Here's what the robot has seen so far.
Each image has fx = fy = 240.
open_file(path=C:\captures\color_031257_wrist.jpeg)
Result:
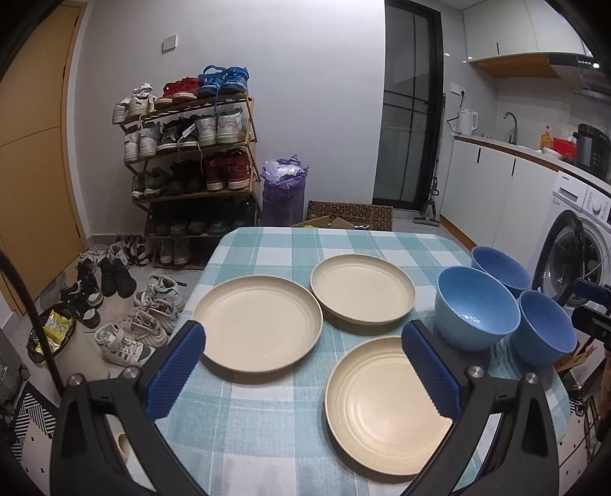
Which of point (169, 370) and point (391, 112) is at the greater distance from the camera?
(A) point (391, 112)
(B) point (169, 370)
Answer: A
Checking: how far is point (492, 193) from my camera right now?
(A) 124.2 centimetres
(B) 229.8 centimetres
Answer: A
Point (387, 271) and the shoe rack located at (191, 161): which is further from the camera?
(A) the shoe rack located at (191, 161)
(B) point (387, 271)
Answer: A
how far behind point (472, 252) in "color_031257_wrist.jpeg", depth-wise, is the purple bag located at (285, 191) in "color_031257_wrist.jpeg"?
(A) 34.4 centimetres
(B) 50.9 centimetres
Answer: B
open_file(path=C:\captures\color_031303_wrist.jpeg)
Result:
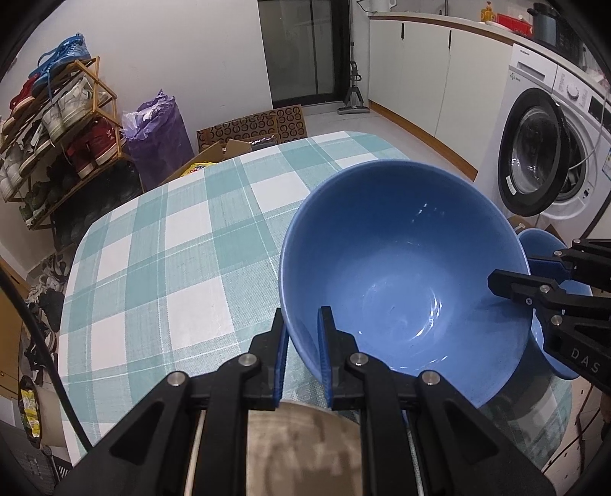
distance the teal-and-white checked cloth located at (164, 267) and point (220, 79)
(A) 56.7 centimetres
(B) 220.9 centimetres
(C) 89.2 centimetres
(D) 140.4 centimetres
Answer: C
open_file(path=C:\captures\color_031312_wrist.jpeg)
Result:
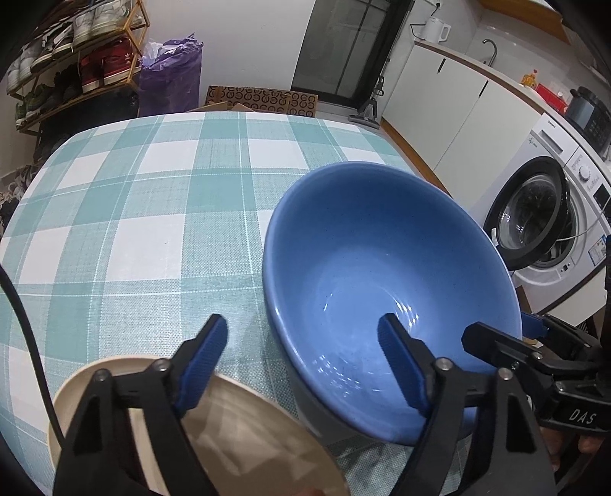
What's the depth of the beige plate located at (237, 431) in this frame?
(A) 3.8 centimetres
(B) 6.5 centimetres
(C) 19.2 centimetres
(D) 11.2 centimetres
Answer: D
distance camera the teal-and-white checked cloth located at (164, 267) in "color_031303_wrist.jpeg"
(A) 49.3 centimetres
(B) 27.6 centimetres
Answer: B
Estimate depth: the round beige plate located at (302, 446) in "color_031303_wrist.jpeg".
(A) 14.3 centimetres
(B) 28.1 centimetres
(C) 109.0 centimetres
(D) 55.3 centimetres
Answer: A
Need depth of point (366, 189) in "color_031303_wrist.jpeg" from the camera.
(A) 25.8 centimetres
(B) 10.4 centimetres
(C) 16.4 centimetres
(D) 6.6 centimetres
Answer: C
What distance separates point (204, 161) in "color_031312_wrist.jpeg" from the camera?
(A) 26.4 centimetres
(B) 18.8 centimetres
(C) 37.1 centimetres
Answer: A
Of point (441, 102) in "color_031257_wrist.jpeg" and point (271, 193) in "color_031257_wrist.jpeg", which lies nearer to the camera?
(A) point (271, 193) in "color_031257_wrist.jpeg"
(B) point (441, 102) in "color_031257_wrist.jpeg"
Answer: A
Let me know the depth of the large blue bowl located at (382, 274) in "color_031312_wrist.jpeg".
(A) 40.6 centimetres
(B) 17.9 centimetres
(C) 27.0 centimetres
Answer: B
